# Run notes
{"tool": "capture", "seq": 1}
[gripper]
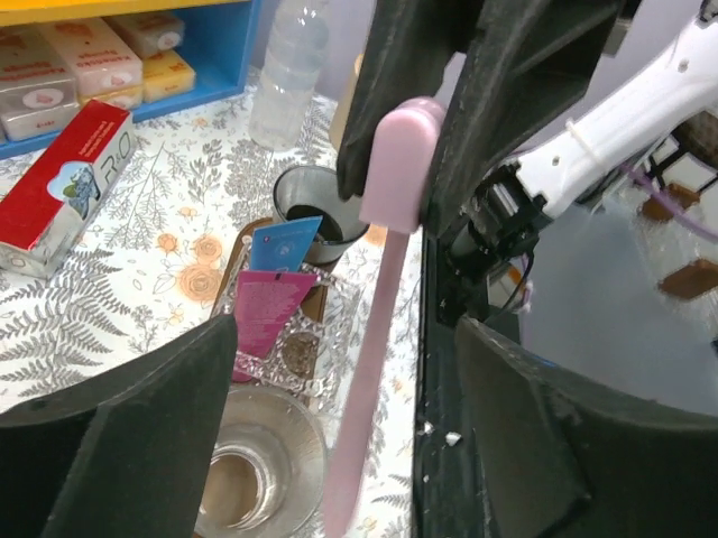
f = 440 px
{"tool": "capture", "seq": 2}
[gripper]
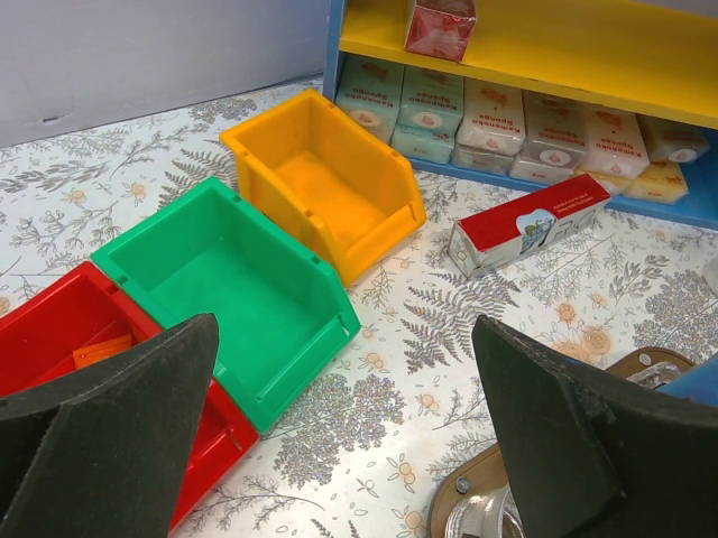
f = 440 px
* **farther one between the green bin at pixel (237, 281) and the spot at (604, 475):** The green bin at pixel (237, 281)
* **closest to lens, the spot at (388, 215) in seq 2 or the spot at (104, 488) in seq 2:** The spot at (104, 488) in seq 2
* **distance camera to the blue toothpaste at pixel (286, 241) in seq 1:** 28.4 cm
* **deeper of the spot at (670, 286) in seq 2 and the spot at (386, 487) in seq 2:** The spot at (670, 286) in seq 2
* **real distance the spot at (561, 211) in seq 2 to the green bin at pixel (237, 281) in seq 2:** 33.8 cm
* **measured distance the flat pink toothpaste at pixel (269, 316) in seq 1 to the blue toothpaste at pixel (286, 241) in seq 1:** 4.9 cm
